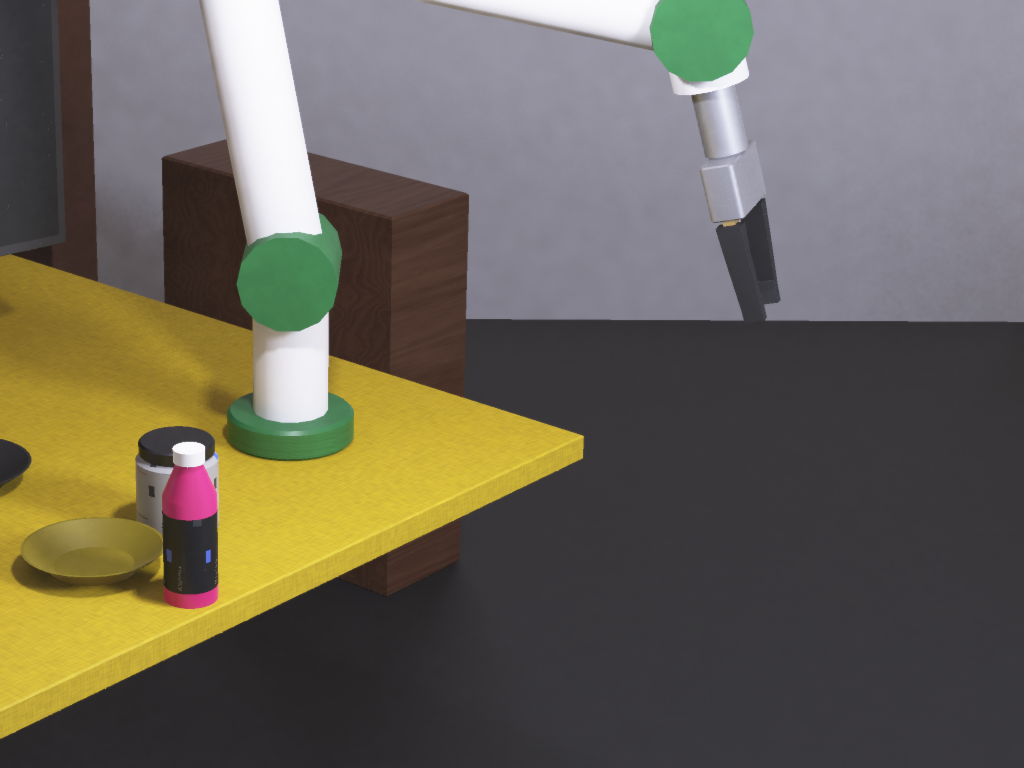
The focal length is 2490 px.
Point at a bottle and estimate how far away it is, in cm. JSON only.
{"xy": [190, 531], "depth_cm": 233.1}
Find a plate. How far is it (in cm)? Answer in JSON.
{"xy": [93, 549], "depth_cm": 246.7}
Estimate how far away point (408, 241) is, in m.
3.987
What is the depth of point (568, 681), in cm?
392.0
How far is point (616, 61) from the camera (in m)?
5.315
